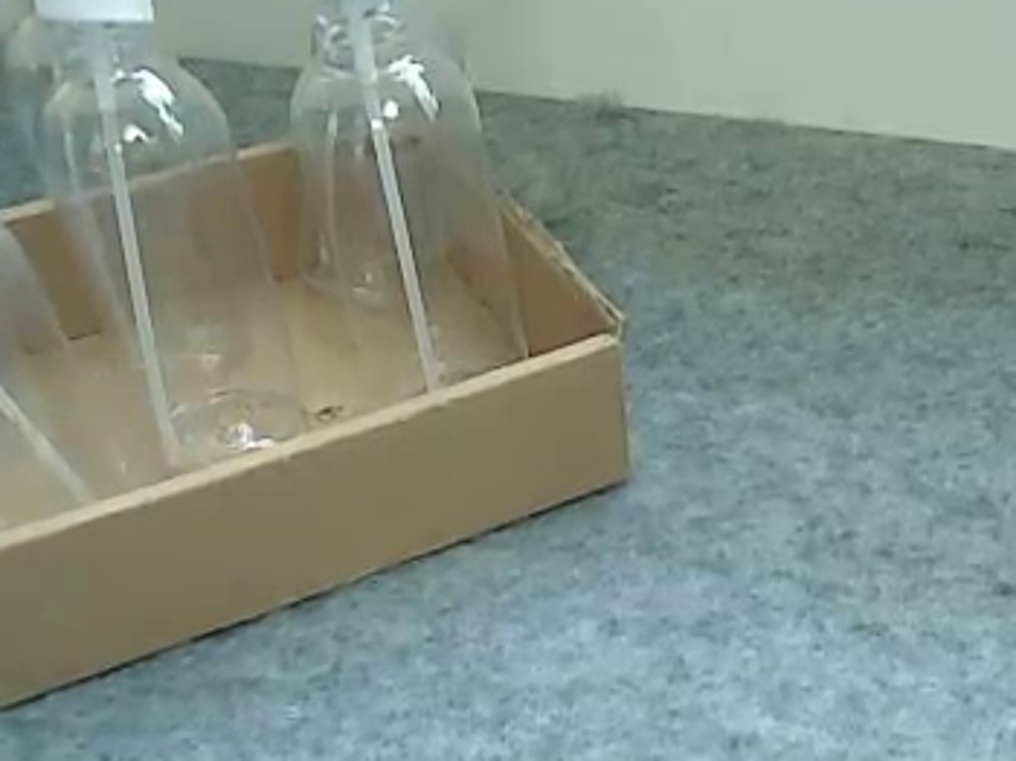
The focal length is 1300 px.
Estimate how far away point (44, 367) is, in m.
0.26
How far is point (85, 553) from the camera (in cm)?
26.0
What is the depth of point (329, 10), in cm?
26.8
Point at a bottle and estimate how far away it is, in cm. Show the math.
Location: (137, 158)
Opposite edges: (56, 200), (227, 127)
Size in pixels = √((227 − 56)² + (200 − 127)²) = 186 px
Physical size ≈ 4.1 cm
Depth = focal length × physical size / size in pixels = 1300 × 4.1 / 186 = 28.7 cm
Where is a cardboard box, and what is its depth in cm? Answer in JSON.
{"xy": [68, 596], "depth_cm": 26.5}
